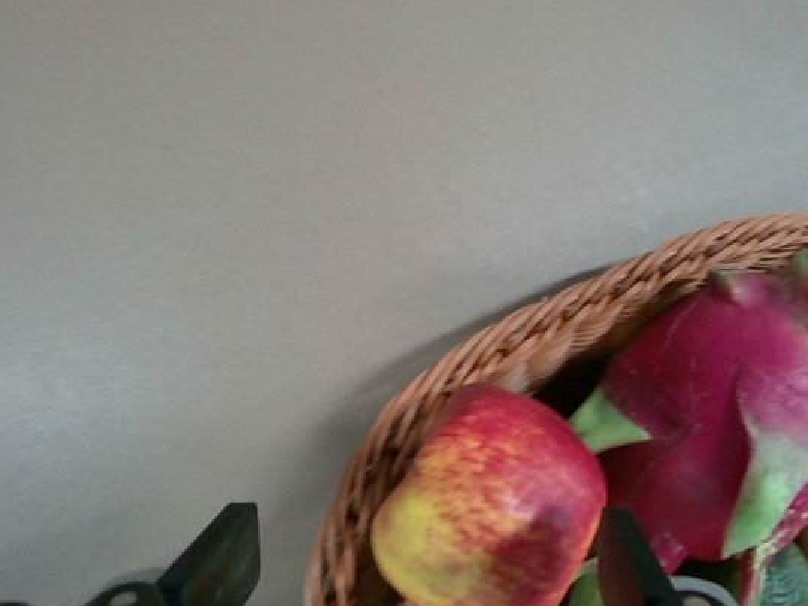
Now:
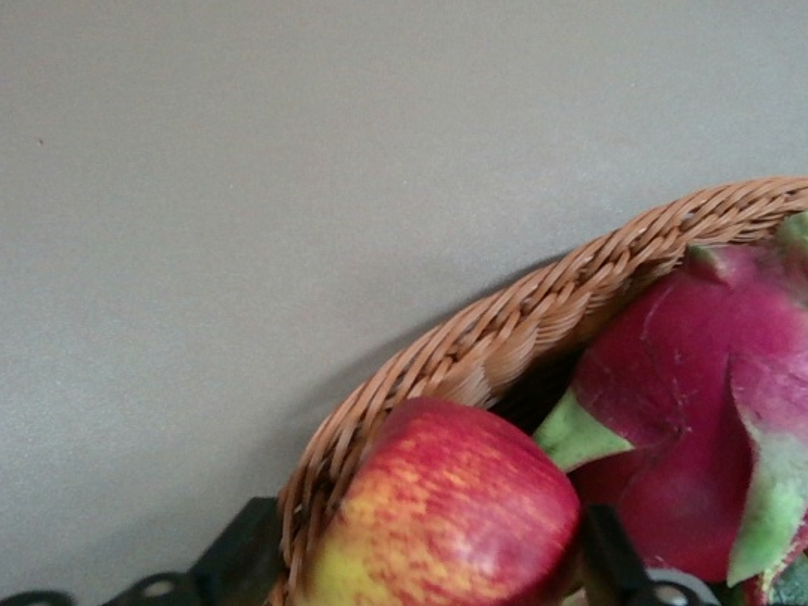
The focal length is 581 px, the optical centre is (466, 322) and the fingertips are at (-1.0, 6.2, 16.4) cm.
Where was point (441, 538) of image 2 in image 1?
[495, 492]
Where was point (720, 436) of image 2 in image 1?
[725, 433]
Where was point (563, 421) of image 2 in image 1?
[592, 413]
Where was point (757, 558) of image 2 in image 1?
[748, 535]
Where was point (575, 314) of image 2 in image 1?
[608, 322]
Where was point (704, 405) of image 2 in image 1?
[713, 406]
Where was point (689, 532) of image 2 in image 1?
[693, 512]
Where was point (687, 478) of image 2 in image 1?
[695, 467]
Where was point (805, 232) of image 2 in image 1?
out of view
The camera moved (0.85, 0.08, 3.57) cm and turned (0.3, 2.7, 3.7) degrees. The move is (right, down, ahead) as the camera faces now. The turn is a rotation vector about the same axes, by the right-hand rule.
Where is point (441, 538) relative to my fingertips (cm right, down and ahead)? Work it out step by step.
Same point in image 1: (495, 492)
Lens distortion: small
Corrected for the turn = (495, 492) rotated by (-0.3, -2.7, -3.7) degrees = (479, 494)
Parallax in y = 494 - 538 = -44 px
Pixels from centre = 494 - 322 = 172 px
Depth = (focal length × move down - pixels from centre × move ahead) / parallax = (581 × 0.08 - 172 × 3.57) / (-44) = (46.48 - 614.04) / (-44) = -567.56 / (-44) = 12.9 cm
Right of the camera = (x - centre x) × depth / focal length = (441 - 466) × 12.9 / 581 = -0.6 cm
Down from the camera = (y - centre y) × depth / focal length = (538 - 322) × 12.9 / 581 = 4.8 cm
Offset = (right, down, depth) - fingertips = (-0.6, 4.8, 12.9) - (-1.0, 6.2, 16.4) = (0.4, -1.4, -3.5) cm
If I closed now, would that point be between the fingertips? maybe
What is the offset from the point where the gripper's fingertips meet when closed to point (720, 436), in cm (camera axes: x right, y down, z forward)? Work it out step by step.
Same point in image 1: (725, 433)
Lens distortion: small
Corrected for the turn = (725, 433) rotated by (-0.3, -2.7, -3.7) degrees = (700, 418)
Parallax in x = 700 - 720 = -20 px
Pixels from centre = 700 - 466 = 234 px
Depth = (focal length × move right - pixels from centre × move ahead) / parallax = (581 × 0.85 - 234 × 3.57) / (-20) = (493.85 - 835.38) / (-20) = -341.53 / (-20) = 17.1 cm
Right of the camera = (x - centre x) × depth / focal length = (720 - 466) × 17.1 / 581 = 7.5 cm
Down from the camera = (y - centre y) × depth / focal length = (436 - 322) × 17.1 / 581 = 3.4 cm
Offset = (right, down, depth) - fingertips = (7.5, 3.4, 17.1) - (-1.0, 6.2, 16.4) = (8.5, -2.8, 0.7) cm
If I closed now, would that point be between the fingertips? no
